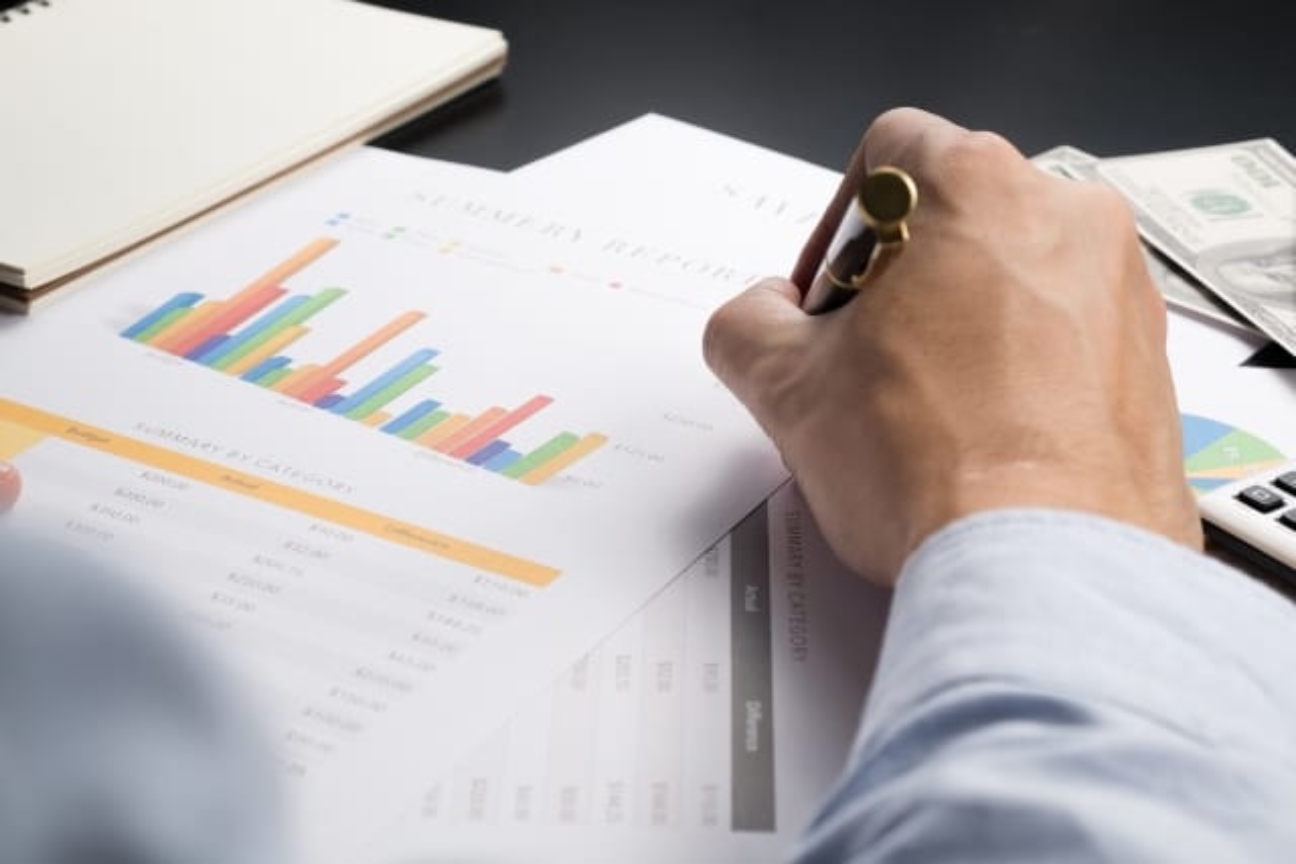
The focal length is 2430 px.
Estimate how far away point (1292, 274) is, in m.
0.592
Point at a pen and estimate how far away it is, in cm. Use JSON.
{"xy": [863, 237], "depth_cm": 49.5}
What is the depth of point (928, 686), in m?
0.407
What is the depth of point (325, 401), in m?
0.527
